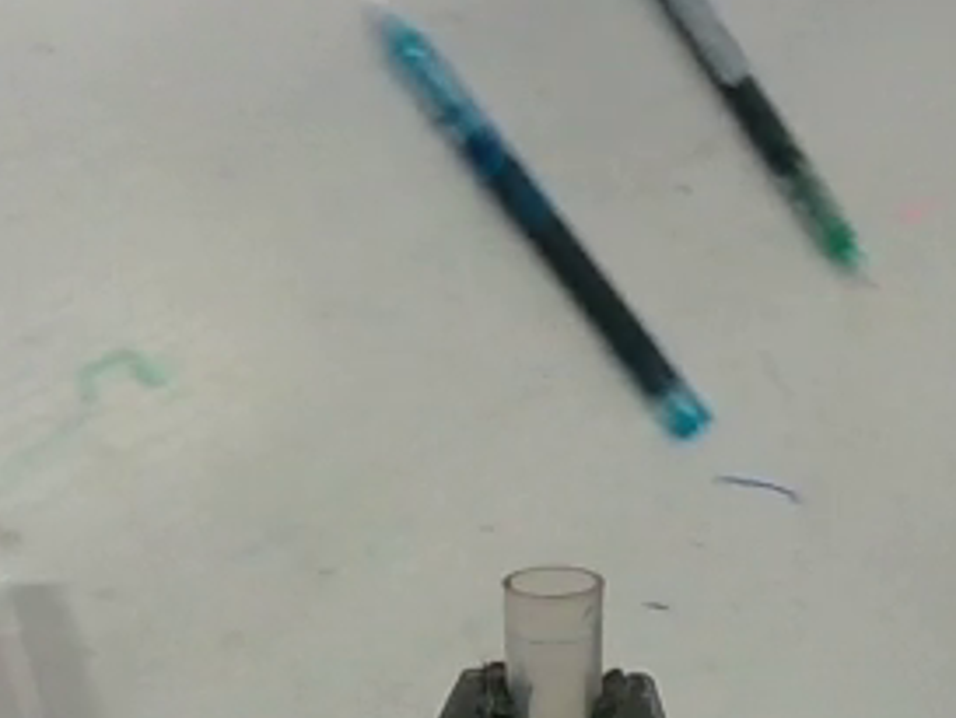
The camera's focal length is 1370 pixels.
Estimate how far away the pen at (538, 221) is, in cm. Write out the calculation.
Physical size ~ 12.3 cm
Edges: (372, 2), (697, 432)
Size in the image = sqrt((697 - 372)**2 + (432 - 2)**2) = 539 px
Distance = focal length * physical size / size in the image = 1370 * 12.3 / 539 = 31.3 cm
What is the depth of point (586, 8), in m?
0.343
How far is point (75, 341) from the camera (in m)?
0.253
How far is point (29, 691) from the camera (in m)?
0.233
